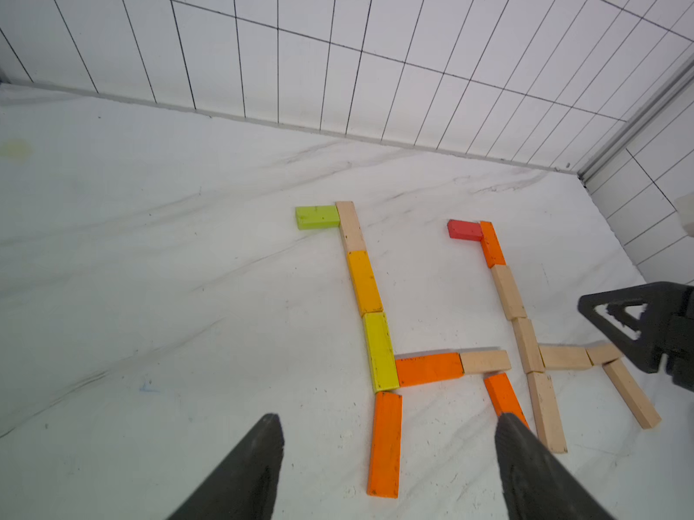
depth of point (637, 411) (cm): 37.5
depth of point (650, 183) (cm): 58.9
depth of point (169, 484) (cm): 27.1
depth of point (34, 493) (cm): 25.8
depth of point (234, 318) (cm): 35.1
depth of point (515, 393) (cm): 35.1
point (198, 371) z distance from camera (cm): 31.8
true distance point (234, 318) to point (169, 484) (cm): 14.4
